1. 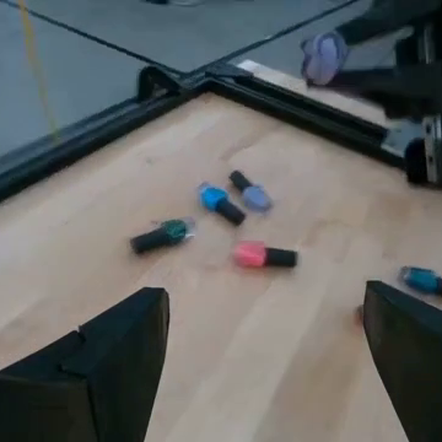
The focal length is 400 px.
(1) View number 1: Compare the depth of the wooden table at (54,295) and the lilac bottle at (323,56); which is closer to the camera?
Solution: the lilac bottle
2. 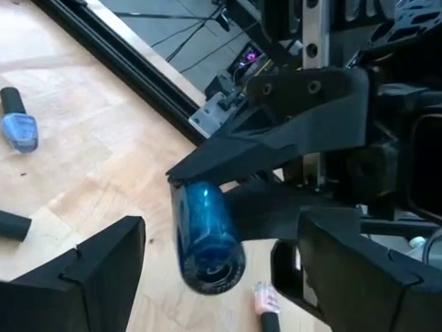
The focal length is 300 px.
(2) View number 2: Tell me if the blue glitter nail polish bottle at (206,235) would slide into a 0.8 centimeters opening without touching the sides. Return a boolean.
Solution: false
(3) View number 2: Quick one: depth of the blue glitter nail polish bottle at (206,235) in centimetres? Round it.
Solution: 8 centimeters
